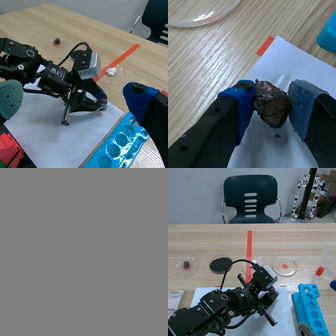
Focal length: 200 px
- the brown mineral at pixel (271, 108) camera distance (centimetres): 12.5
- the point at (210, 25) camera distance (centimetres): 16.0
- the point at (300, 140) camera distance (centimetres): 11.9
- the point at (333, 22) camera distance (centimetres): 13.7
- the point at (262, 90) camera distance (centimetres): 12.8
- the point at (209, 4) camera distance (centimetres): 16.8
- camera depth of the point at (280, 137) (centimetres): 12.1
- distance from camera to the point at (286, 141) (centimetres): 12.0
